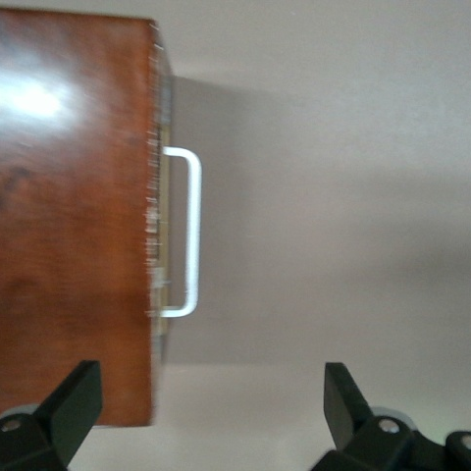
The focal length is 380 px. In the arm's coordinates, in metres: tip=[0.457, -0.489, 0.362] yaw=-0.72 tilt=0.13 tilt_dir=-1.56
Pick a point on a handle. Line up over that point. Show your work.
Handle: at (192, 231)
Spot straight below the gripper: (205, 234)
Offset right in the picture ≈ -0.017 m
Offset up in the picture ≈ 0.007 m
Picture right, in the arm's axes = (cos(yaw), sin(yaw)) = (cos(-0.72), sin(-0.72)) = (0.752, -0.659)
Picture up, in the arm's axes = (-sin(yaw), cos(yaw)) = (0.659, 0.752)
Move = offset right · picture right + offset up · picture up = -0.017 · (0.752, -0.659) + 0.007 · (0.659, 0.752) = (-0.008, 0.016) m
Target = tip + move = (0.457, -0.489) + (-0.008, 0.016) = (0.449, -0.473) m
Length of the move = √((-0.008)² + 0.016²) = 0.018 m
Lined up before the move (within 0.02 m)? 0.018 < 0.02, so yes
